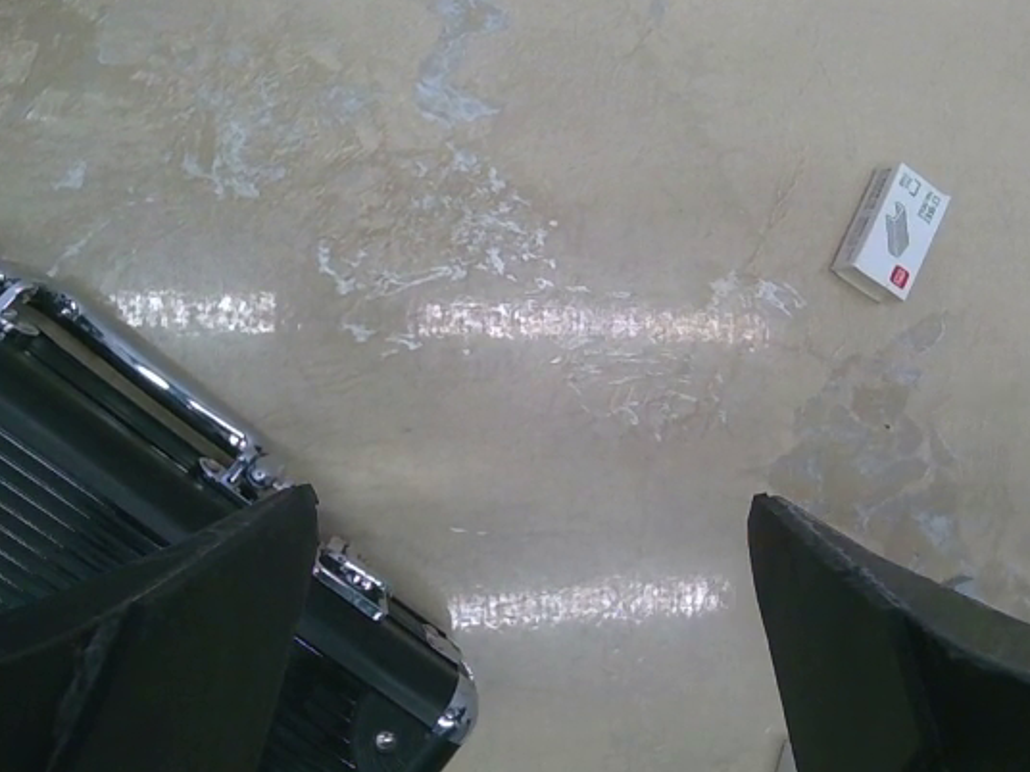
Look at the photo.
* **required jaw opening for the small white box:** 35 mm
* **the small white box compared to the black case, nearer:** The black case
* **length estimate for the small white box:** 56 mm
